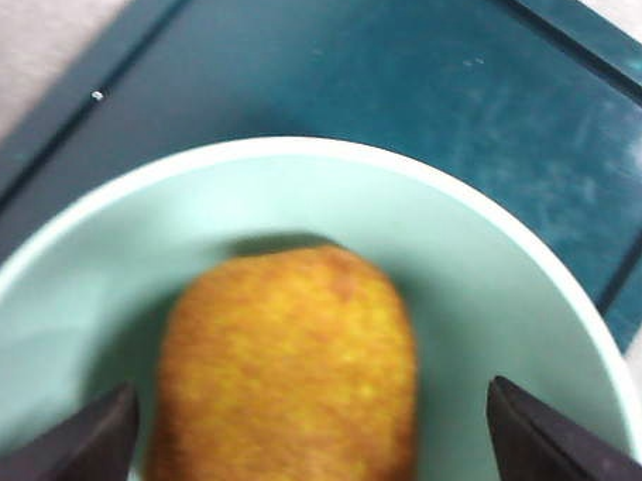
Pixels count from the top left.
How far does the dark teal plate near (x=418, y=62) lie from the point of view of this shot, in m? 0.183 m
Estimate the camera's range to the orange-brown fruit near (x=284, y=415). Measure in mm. 115 mm
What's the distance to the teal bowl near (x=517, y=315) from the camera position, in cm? 12.2 cm
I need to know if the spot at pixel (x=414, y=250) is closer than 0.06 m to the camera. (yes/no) No
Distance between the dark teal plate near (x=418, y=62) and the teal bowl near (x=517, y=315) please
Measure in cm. 9.0 cm
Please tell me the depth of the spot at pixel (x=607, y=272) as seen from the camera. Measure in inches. 6.9 in
